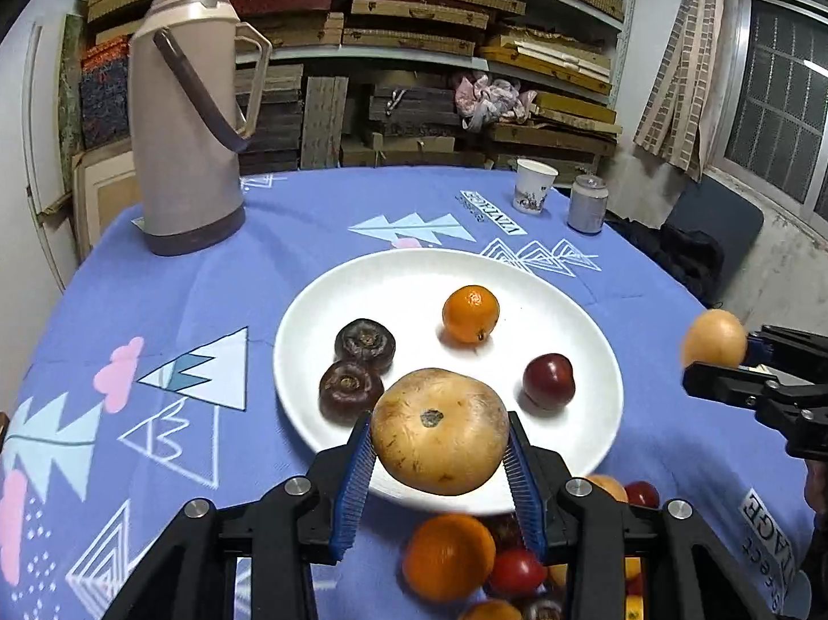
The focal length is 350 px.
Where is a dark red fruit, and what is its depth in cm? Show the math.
Pixel: (547, 376)
Endpoints: (544, 354), (552, 409)
Span in the image = √((552 - 544)² + (409 - 354)²) = 56 px
True span ≈ 3.9 cm
Distance from the camera = focal length × true span / span in the image = 350 × 3.9 / 56 = 24.4 cm
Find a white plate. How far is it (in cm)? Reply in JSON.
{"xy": [401, 289], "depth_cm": 32.8}
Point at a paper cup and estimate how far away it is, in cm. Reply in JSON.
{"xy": [534, 181], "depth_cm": 53.6}
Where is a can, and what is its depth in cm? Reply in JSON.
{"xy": [588, 191], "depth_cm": 50.5}
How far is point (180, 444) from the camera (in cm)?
18.4
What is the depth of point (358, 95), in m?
1.249
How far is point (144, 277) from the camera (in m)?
0.309
